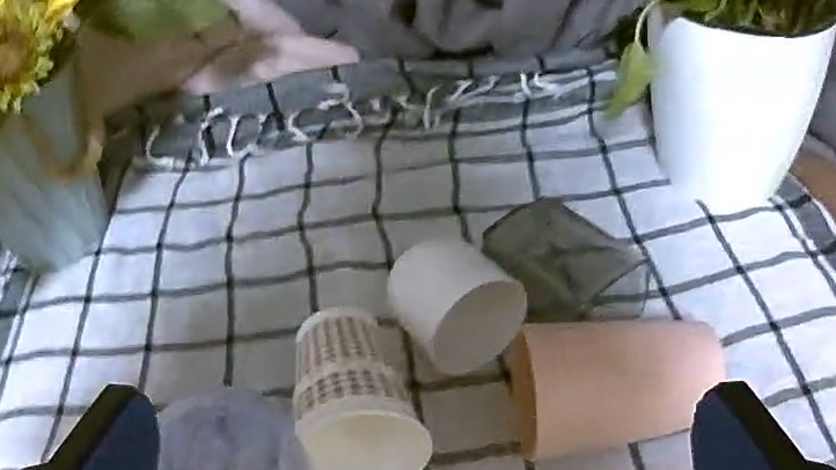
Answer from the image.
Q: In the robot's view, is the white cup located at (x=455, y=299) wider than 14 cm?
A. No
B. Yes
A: A.
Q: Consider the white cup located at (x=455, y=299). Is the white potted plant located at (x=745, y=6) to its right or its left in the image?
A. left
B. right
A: B.
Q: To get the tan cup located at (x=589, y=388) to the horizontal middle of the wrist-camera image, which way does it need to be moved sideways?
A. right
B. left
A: B.
